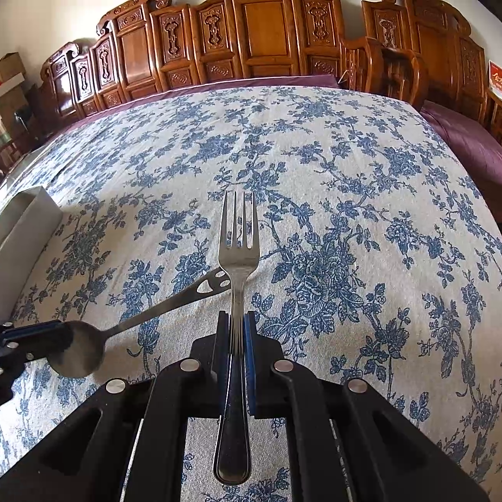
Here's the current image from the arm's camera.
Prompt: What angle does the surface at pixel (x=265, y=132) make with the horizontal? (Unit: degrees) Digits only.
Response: 0

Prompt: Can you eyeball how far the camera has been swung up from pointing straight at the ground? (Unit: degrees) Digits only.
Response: 36

